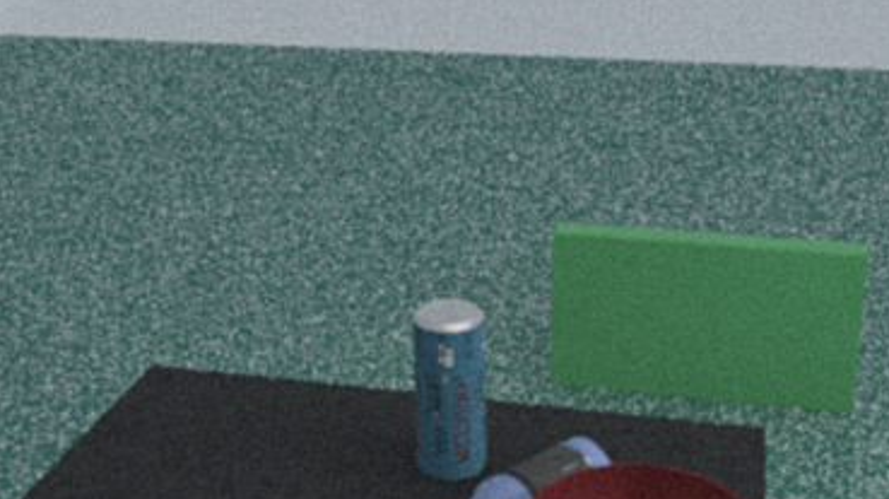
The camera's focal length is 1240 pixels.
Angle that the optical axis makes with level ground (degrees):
23 degrees
